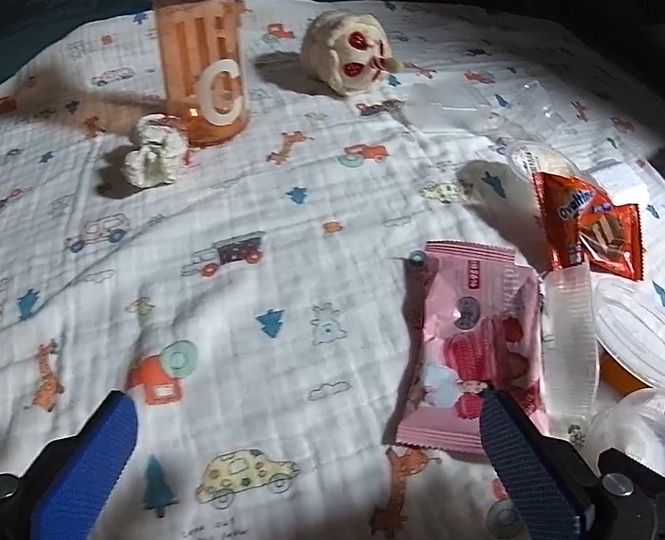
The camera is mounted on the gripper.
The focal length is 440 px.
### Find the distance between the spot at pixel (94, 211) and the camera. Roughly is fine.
about 0.31 m

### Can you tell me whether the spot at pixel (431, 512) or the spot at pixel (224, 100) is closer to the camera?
the spot at pixel (431, 512)

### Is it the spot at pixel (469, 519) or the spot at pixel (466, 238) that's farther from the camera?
the spot at pixel (466, 238)

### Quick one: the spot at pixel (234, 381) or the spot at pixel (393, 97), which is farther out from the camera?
the spot at pixel (393, 97)

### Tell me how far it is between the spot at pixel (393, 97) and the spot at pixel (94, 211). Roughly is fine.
about 0.31 m

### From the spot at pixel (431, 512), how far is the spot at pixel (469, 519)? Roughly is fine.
about 0.02 m

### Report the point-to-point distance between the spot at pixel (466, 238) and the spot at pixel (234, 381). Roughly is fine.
about 0.19 m

